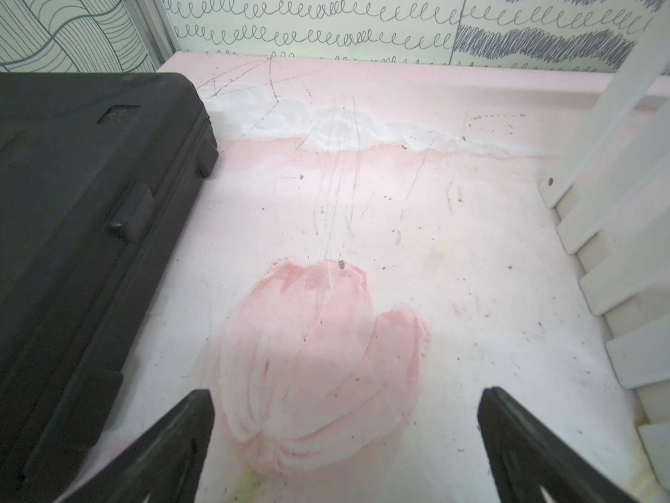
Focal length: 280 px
the spot at <313, 208> camera distance: 8 inches
spatial distance the spot at <137, 308> to the spot at <513, 374>: 8 inches
depth reading for the spot at <513, 374>: 6 inches
the spot at <354, 97> camera range: 12 inches
which nearer the spot at <137, 308> vs the spot at <409, 71>: the spot at <137, 308>
the spot at <597, 269> distance to camera: 6 inches
